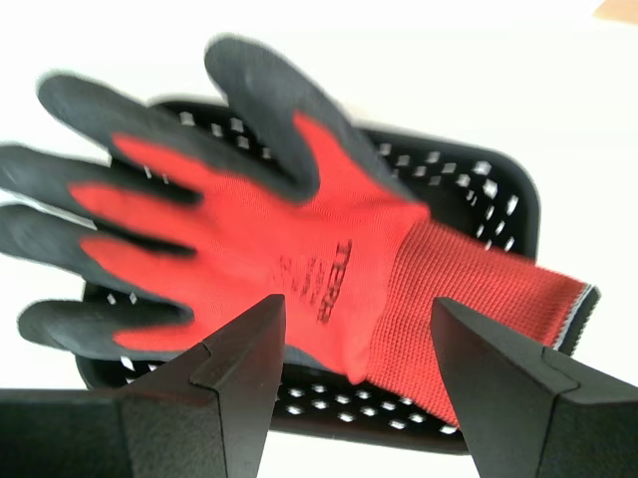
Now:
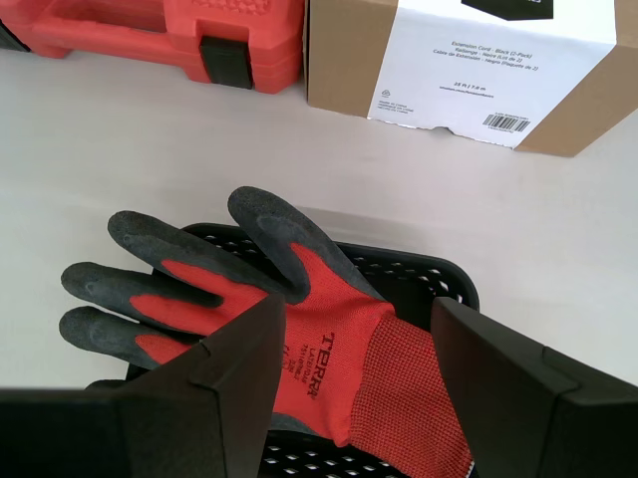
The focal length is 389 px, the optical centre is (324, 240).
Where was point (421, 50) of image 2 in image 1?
out of view
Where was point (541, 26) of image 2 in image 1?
out of view
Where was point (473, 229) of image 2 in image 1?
[521, 125]
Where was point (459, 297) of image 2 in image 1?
[511, 201]
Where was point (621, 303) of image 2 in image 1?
out of view
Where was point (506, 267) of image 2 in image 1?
[561, 173]
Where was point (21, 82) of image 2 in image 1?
out of view
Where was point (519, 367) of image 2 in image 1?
on the gripper
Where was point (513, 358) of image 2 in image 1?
on the gripper
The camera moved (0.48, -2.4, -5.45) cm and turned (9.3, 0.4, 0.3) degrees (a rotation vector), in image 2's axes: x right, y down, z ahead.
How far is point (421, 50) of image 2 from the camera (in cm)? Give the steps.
Match in image 1: out of view, so can't triangulate
Depth by eye: about 24.0 cm
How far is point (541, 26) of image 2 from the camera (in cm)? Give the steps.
Match in image 1: out of view, so can't triangulate
Depth by eye: about 21.3 cm
